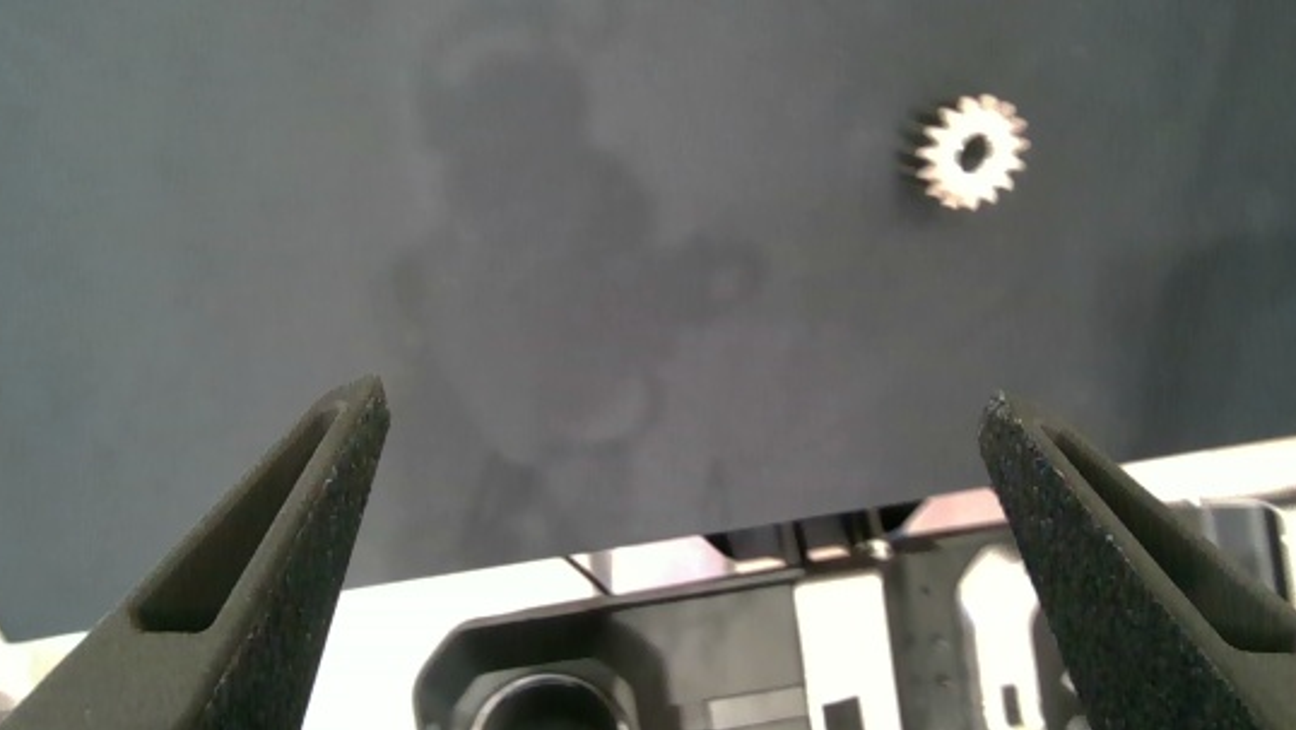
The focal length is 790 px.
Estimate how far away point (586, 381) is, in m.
0.35
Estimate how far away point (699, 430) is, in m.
0.37
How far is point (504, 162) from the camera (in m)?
0.31
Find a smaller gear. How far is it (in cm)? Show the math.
Pixel: (969, 155)
Opposite edges: (919, 158), (1027, 146)
Apparent span = sqrt((1027 - 919)^2 + (158 - 146)^2) = 109 px
Actual span: about 4.4 cm
Depth = focal length * actual span / apparent span = 790 * 4.4 / 109 = 31.9 cm
